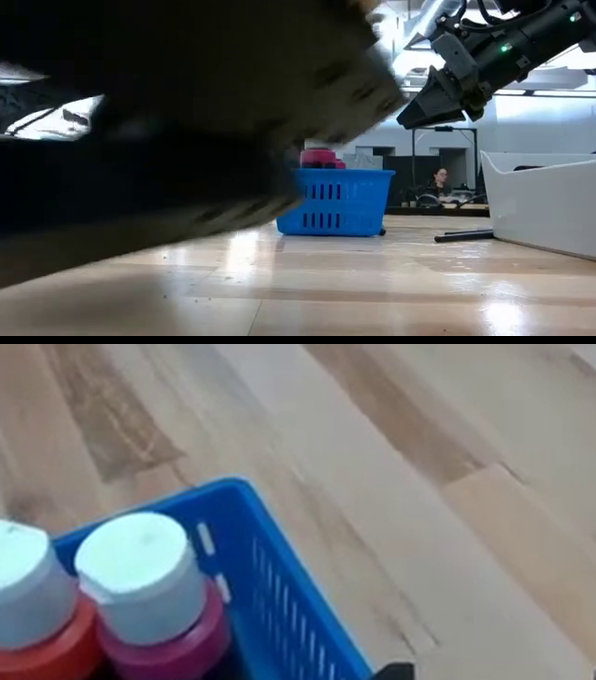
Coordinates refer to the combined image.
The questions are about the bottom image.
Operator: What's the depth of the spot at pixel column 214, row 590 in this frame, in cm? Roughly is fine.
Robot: Roughly 21 cm from the viewpoint.
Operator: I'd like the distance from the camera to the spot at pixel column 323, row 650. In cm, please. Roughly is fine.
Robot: Maybe 22 cm.
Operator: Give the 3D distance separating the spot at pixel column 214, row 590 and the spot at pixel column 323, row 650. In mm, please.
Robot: Somewhere around 40 mm.
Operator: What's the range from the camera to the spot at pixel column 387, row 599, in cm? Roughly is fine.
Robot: The camera is 29 cm from the spot at pixel column 387, row 599.
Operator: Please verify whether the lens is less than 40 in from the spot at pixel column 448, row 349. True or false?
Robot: True.
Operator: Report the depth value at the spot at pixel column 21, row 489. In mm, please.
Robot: Roughly 375 mm from the viewpoint.
